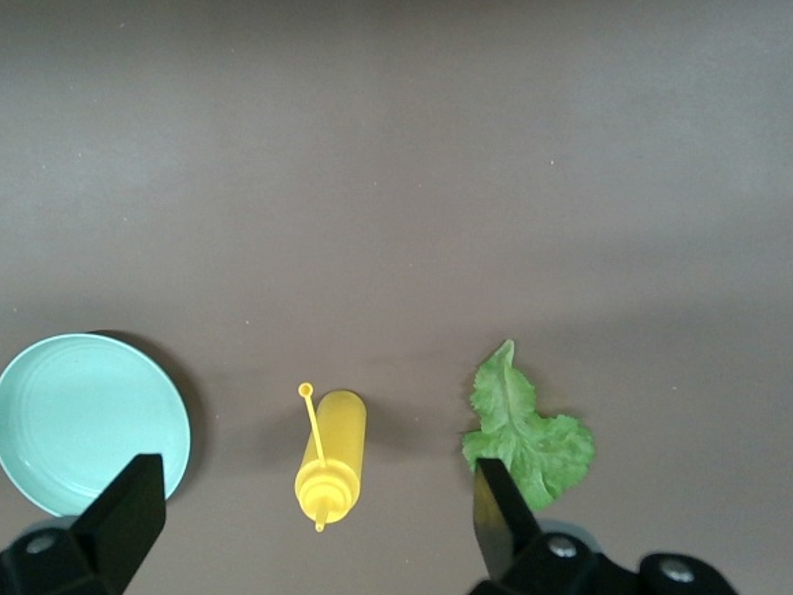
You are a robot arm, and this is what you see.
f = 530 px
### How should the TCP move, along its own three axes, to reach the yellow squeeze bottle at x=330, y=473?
left by 0.8 centimetres / down by 10.4 centimetres / forward by 20.1 centimetres

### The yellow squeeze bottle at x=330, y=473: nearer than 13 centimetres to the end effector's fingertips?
no

